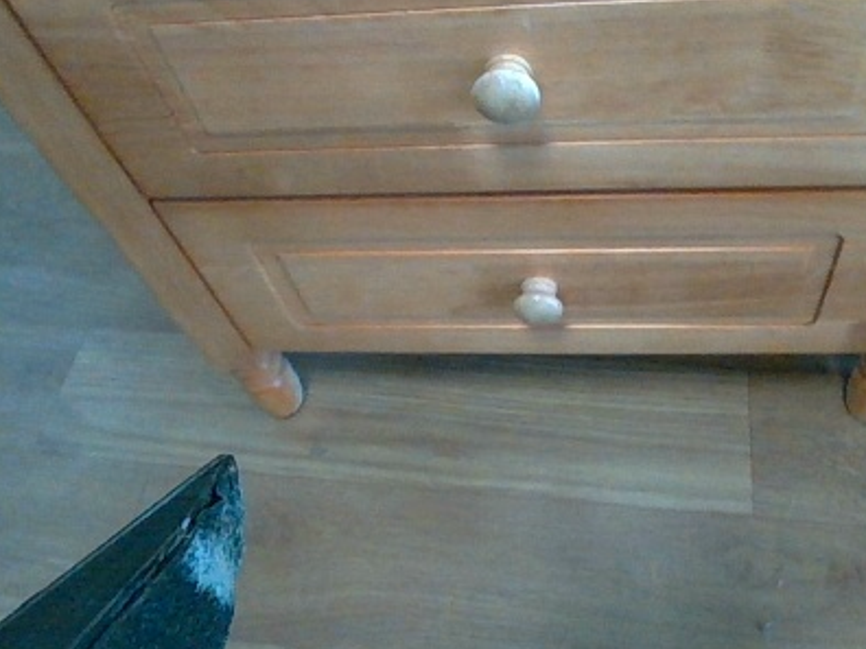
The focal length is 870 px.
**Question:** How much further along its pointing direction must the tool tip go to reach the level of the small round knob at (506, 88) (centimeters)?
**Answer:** about 23.6cm

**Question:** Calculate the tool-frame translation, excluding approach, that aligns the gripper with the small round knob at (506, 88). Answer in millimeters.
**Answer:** 11mm to the left; 28mm down

